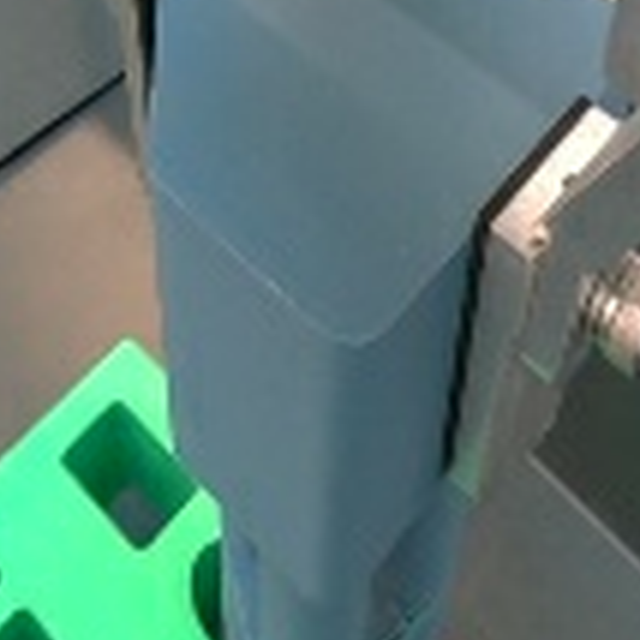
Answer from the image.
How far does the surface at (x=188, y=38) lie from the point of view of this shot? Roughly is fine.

14 cm

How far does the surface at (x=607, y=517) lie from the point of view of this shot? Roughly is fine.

44 cm

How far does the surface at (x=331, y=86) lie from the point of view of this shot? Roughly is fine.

13 cm

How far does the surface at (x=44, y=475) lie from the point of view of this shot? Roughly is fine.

38 cm

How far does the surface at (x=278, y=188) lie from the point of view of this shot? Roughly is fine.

12 cm

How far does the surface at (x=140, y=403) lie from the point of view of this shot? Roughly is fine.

40 cm

